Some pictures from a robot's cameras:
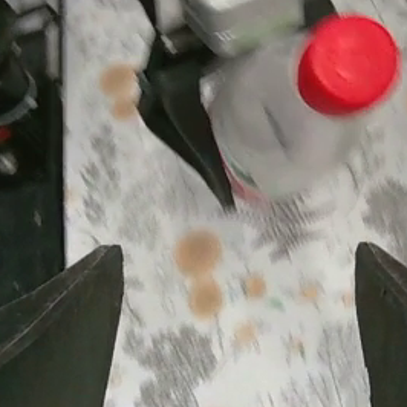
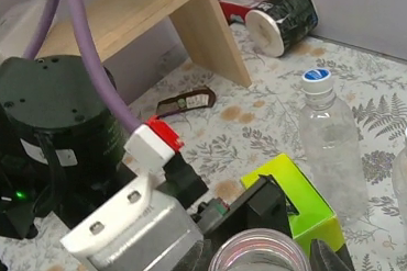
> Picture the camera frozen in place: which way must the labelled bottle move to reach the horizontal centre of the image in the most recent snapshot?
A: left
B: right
A
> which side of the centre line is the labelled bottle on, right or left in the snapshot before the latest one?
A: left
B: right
B
